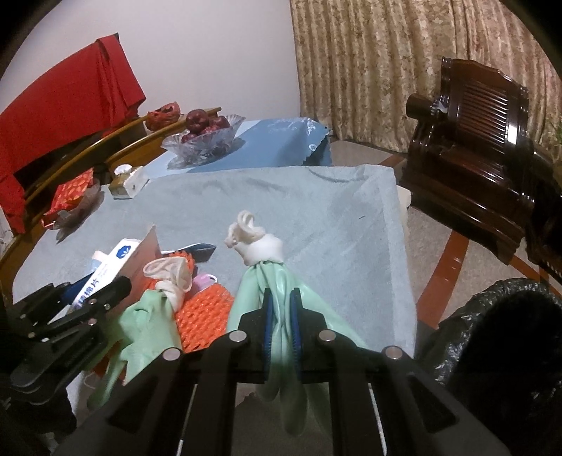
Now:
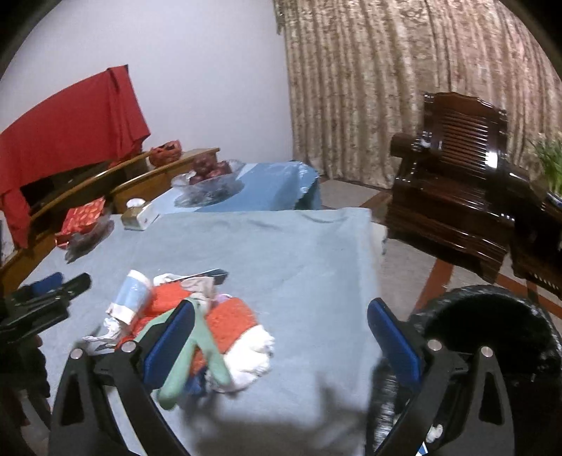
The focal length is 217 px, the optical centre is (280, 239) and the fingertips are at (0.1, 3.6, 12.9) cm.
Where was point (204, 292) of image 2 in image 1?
[173, 279]
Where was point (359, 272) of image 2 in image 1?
[387, 250]
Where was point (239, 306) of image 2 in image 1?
[222, 298]
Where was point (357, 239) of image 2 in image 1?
[382, 205]
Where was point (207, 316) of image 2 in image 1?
[177, 315]
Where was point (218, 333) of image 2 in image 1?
[189, 340]
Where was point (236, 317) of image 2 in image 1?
[215, 316]
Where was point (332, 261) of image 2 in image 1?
[349, 233]
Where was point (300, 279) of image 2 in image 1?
[308, 257]
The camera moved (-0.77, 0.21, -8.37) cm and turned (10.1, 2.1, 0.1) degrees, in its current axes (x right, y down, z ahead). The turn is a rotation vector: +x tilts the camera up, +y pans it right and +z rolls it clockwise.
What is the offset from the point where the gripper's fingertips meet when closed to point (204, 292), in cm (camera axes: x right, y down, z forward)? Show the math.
In image 1: (173, 279)
Lens distortion: too large to triangulate
Estimated depth ≈ 24.2 cm
Right of the camera ≈ -9.1 cm
Down from the camera ≈ 6.3 cm
From the fingertips = (right, down, depth) - fingertips = (-9.1, 6.3, 24.2) - (0.1, 3.6, 12.9) = (-9.2, 2.7, 11.3) cm
If I closed now, would that point be between the fingertips? no
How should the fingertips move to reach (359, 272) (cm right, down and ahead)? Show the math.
In image 1: (387, 250)
Lens distortion: too large to triangulate
Estimated depth ≈ 28.0 cm
Right of the camera ≈ 10.7 cm
Down from the camera ≈ 4.6 cm
From the fingertips = (right, down, depth) - fingertips = (10.7, 4.6, 28.0) - (0.1, 3.6, 12.9) = (10.6, 1.0, 15.1) cm
If I closed now, would that point be between the fingertips? no
